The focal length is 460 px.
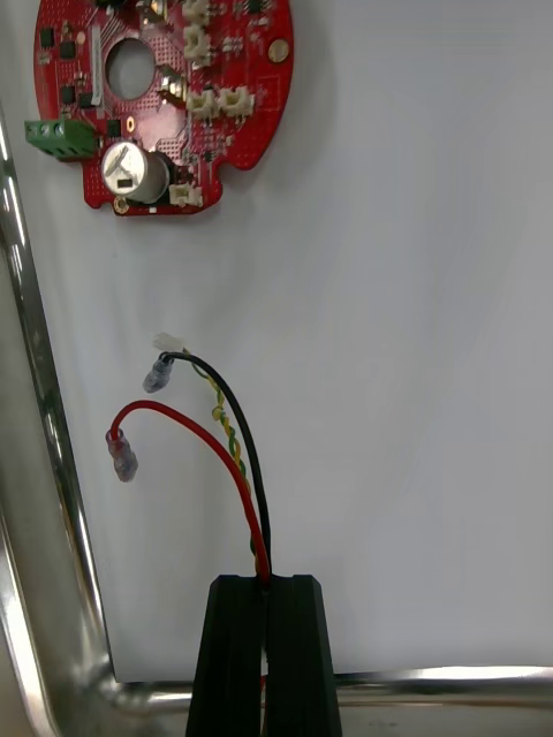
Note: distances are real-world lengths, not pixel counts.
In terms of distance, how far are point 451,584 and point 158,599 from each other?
12.1 cm

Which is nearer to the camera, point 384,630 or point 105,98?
point 105,98

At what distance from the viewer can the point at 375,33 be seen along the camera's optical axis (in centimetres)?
14.3

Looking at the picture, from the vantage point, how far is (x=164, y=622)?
19.5 cm

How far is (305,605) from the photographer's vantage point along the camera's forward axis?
96 millimetres

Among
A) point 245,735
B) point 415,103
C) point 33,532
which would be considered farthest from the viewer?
point 33,532

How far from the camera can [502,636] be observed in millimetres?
183

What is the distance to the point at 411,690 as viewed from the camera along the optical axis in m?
0.184

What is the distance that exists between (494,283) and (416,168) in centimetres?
4.7

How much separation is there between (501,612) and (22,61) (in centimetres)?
27.2

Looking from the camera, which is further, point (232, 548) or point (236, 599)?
point (232, 548)

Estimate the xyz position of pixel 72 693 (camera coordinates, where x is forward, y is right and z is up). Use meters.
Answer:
(0.183, -0.079, -0.133)

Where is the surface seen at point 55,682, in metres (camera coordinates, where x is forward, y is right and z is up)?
(0.177, -0.083, -0.124)

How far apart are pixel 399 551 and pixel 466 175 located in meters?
0.140

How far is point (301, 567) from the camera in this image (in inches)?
7.21

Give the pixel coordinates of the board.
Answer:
[161, 93]

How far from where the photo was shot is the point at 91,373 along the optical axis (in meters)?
0.175

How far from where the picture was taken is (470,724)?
0.174m
